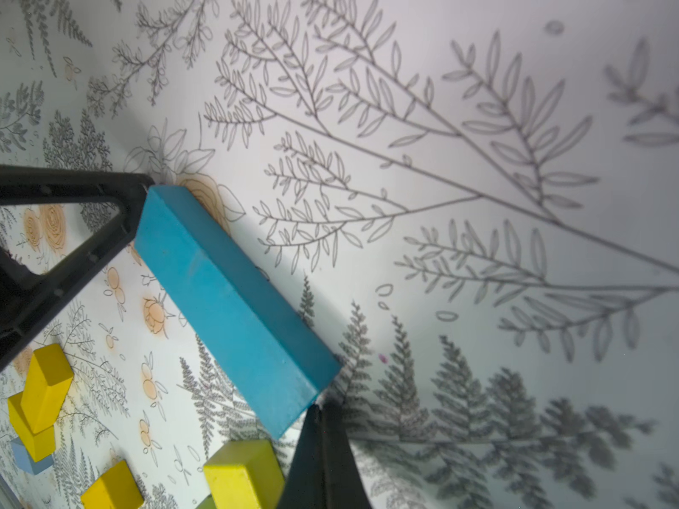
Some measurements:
<question>How far into the scene is the point at 478,224, counting from the camera?
[a] 2.7 inches
[b] 5.1 inches</question>
<answer>a</answer>
<question>Give an estimate of the distance between the point at 392,349 and the point at 27,219.
[a] 10.8 inches
[b] 7.3 inches</question>
<answer>a</answer>
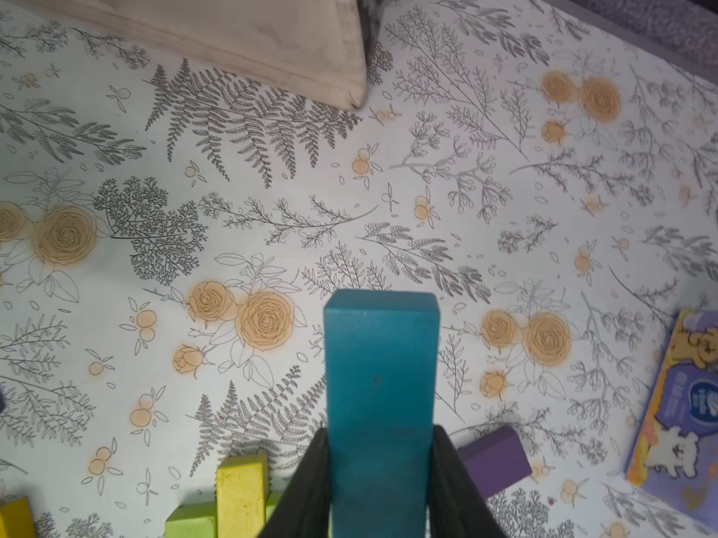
<question>How far into the scene is the point at 91,188, counting from the camera?
[a] 18.1 inches
[b] 37.0 inches
[c] 4.3 inches
[d] 8.9 inches</question>
<answer>d</answer>
<question>Give an estimate of the distance between the point at 326,79 and the point at 703,41.
[a] 14.6 inches
[b] 8.9 inches</question>
<answer>a</answer>
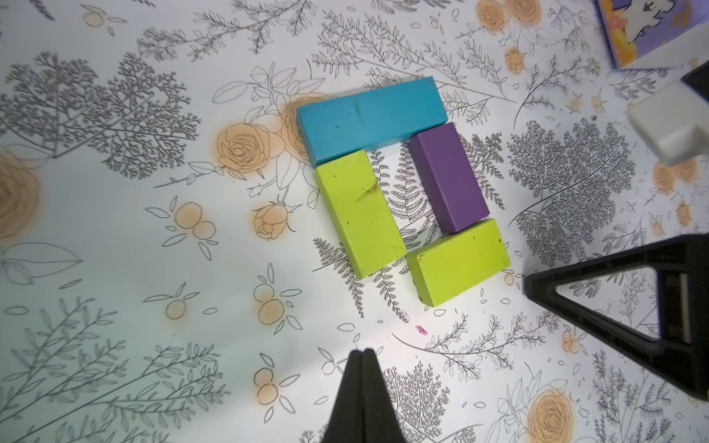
<question>How far into the scene is the point at 169,51, counting from the camera?
[a] 10.3 inches
[b] 5.1 inches</question>
<answer>b</answer>
<question>Give an estimate of the distance between the point at 226,122 and the point at 508,428.
[a] 9.5 inches
[b] 2.3 inches
[c] 19.4 inches
[d] 4.7 inches</question>
<answer>a</answer>
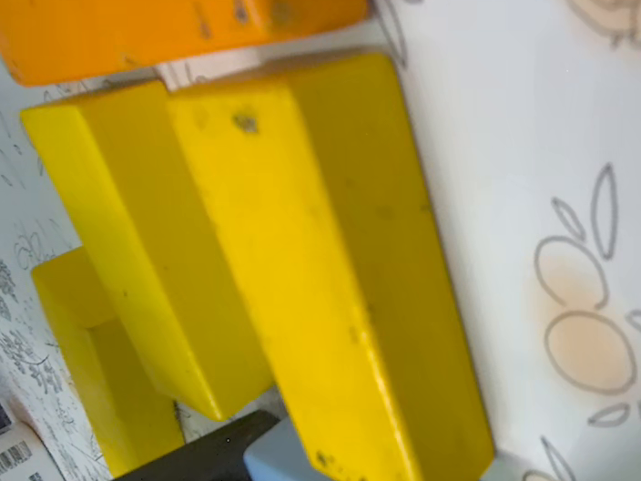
<question>How far into the scene is the point at 590,202, counting from the camera?
[a] 1.5 inches
[b] 2.3 inches</question>
<answer>b</answer>
<question>Give an estimate of the distance between the point at 405,127 and the point at 132,303.
[a] 1.7 inches
[b] 3.3 inches</question>
<answer>b</answer>
